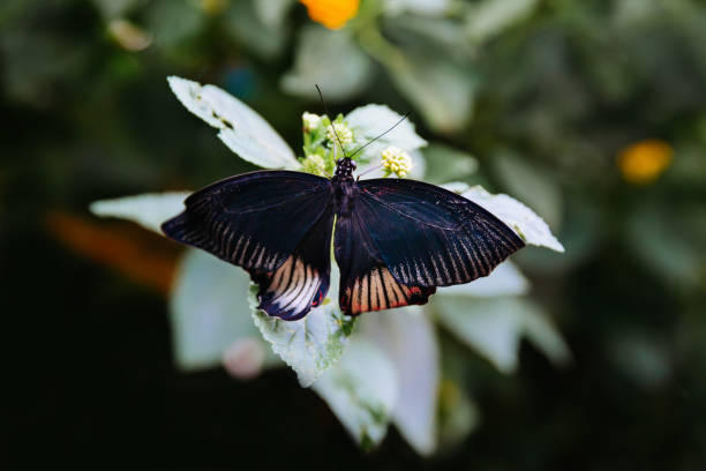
[request] Can you tell if the black butterfly seen at (366,237) is more than 200 mm away from the camera? (Y/N)
[reply] Y
[request] Can you tell if point (360,373) is more than 800 mm away from the camera? (Y/N)
[reply] N
[request] Can you tell if point (258,256) is more than 200 mm away from the camera? (Y/N)
[reply] Y
